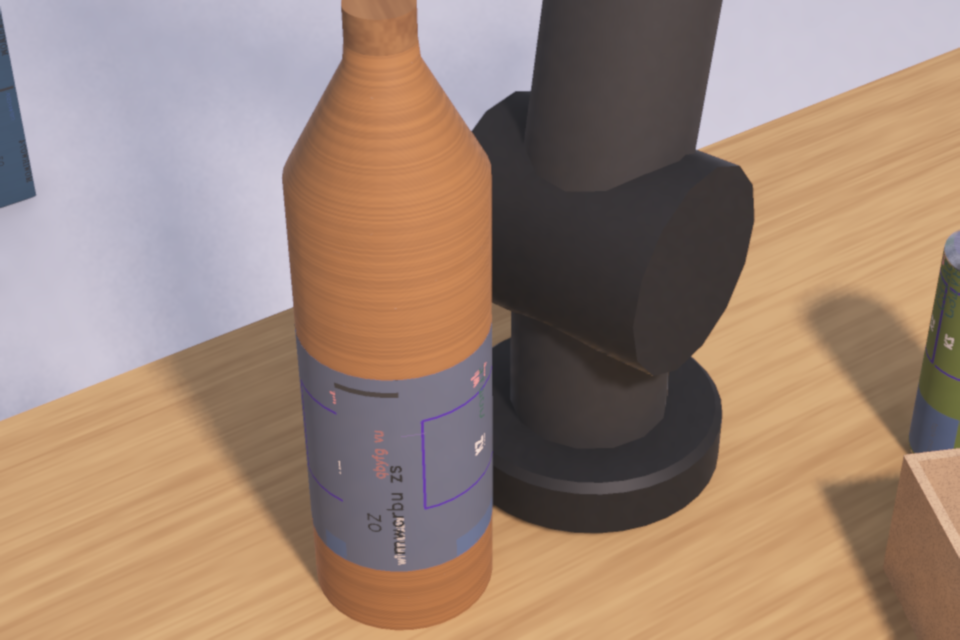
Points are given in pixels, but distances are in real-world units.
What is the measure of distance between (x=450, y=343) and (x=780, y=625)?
0.23 meters

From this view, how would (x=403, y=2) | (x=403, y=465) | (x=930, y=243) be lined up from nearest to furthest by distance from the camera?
1. (x=403, y=2)
2. (x=403, y=465)
3. (x=930, y=243)

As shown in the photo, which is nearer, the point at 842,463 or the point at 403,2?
the point at 403,2

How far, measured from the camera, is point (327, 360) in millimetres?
751

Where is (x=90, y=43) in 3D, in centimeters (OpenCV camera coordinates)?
(-60.1, -42.6, 269.3)

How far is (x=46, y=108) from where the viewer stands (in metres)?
2.54

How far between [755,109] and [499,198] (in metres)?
1.75

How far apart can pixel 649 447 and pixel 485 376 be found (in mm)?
145

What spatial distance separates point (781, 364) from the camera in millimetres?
1000

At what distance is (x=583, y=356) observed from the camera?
2.804ft

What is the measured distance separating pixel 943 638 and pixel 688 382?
0.660 feet

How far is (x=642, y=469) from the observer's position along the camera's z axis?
2.881 feet

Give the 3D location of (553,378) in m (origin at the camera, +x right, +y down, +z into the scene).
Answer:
(0.037, 0.029, 0.870)

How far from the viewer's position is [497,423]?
90.7 centimetres

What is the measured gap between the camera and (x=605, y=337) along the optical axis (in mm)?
817

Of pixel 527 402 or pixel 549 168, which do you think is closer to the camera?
pixel 549 168

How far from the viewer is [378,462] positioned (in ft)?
2.54
